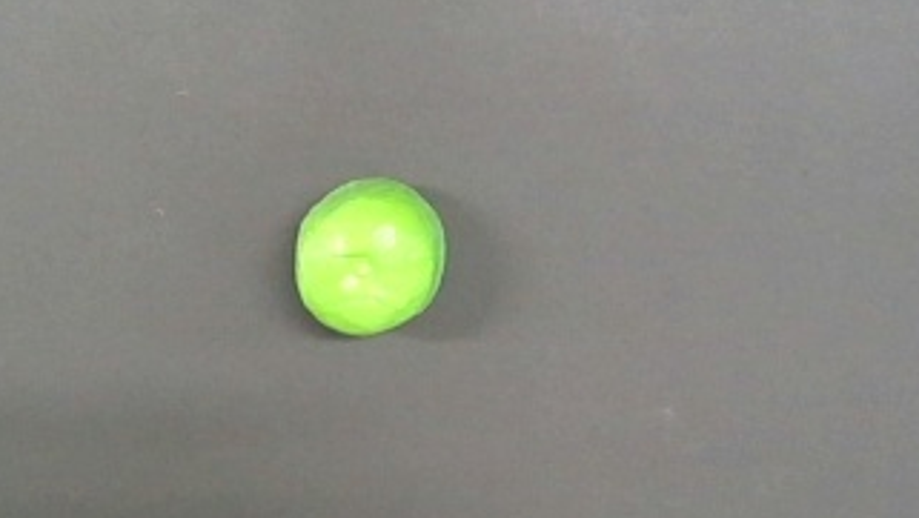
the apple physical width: 7.5 cm.
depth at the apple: 51.9 cm.
